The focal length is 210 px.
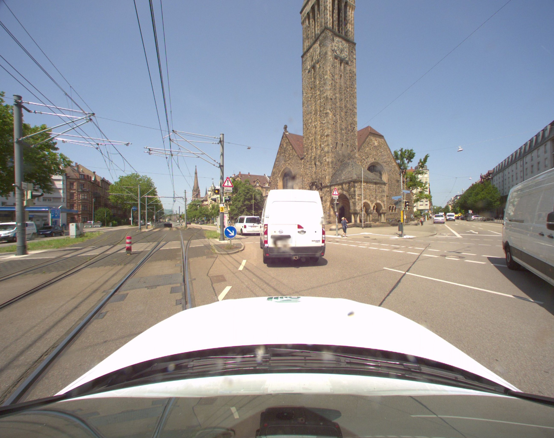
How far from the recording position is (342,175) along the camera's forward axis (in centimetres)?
3247

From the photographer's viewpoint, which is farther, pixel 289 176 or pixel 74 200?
pixel 74 200

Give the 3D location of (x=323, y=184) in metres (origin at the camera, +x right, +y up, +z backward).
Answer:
(7.16, 5.62, -35.22)

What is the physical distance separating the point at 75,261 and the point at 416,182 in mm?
76945

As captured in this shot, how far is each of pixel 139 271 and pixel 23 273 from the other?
3.44m

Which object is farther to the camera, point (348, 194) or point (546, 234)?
point (348, 194)

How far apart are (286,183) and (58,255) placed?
132 feet

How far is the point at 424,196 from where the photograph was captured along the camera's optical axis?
64663 millimetres

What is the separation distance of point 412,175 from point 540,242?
72656 millimetres

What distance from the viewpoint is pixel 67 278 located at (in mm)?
5604

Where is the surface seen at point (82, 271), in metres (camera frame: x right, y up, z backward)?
(-6.05, -1.62, -6.32)

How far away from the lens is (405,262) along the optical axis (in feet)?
23.9

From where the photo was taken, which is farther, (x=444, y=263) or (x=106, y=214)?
(x=106, y=214)

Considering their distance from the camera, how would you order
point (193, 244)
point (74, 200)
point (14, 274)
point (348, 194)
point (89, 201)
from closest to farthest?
point (14, 274)
point (193, 244)
point (348, 194)
point (74, 200)
point (89, 201)

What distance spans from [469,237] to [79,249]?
27347mm

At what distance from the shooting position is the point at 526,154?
50.2 m

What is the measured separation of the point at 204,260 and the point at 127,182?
88579mm

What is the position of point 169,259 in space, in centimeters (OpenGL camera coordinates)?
(-438, -160, -812)

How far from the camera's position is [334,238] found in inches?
674

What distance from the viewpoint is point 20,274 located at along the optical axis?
6.23 m

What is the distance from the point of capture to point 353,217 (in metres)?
29.8

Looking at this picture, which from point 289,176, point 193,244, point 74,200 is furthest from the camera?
point 74,200

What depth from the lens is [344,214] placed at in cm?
3675
